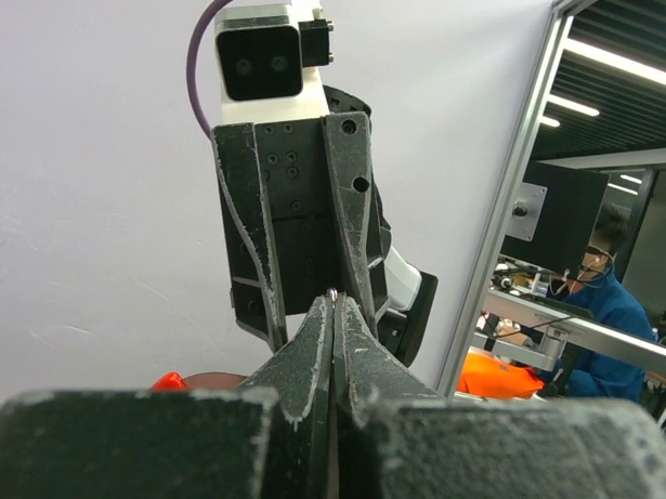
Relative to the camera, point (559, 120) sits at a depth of 433.6 cm.
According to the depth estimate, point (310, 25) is 23.5 cm from the camera.
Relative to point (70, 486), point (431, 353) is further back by 82.4 cm.
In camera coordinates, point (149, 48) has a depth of 75.8 cm.
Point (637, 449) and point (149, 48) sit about 86.3 cm from each other.
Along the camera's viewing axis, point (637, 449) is 3.0 cm out.
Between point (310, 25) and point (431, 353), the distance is 71.5 cm.
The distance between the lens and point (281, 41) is 23.6 cm.
